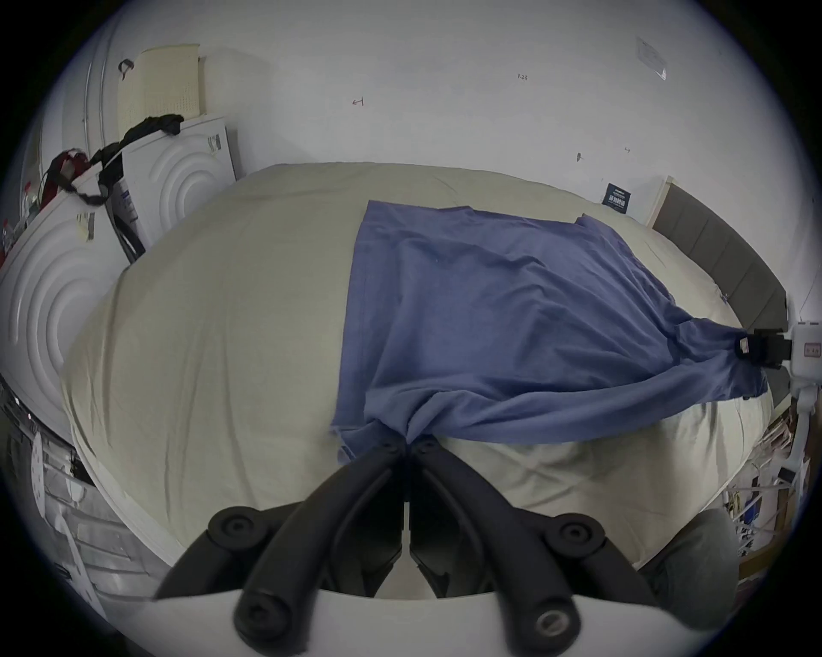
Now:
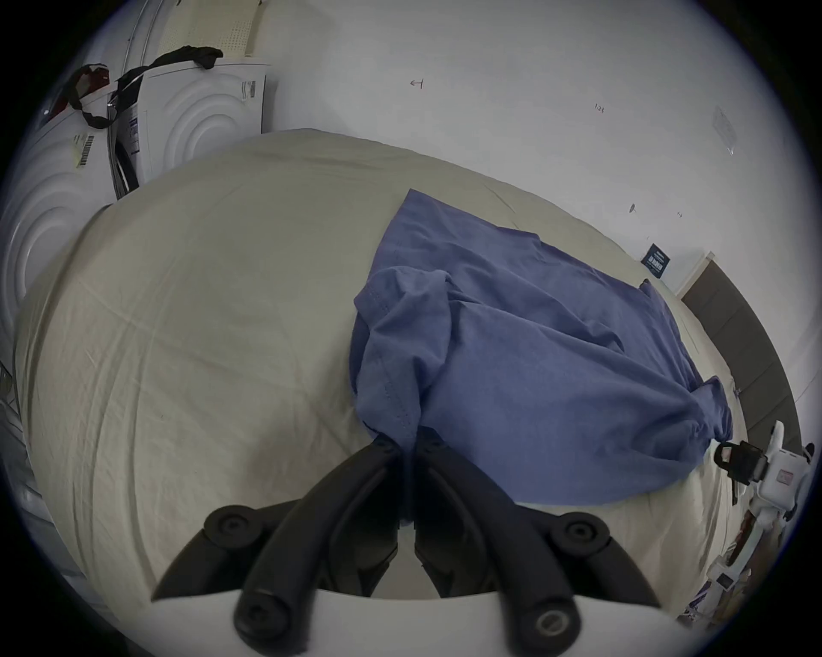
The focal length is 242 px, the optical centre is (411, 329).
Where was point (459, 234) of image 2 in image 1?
[405, 223]
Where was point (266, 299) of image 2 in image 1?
[293, 287]
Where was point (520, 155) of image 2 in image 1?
[463, 140]
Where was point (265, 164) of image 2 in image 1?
[255, 207]
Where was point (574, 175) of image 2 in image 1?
[515, 143]
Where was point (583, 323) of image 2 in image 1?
[499, 256]
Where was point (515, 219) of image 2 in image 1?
[456, 199]
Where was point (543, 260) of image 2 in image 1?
[472, 224]
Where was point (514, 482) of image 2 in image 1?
[447, 343]
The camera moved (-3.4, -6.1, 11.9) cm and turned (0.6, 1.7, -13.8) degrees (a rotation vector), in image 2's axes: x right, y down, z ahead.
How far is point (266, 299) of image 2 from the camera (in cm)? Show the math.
In image 1: (293, 287)
Lens distortion: too large to triangulate
Estimated depth ≈ 15.3 cm
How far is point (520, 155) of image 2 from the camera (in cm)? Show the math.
In image 1: (463, 140)
Lens distortion: too large to triangulate
Estimated depth ≈ 68.0 cm
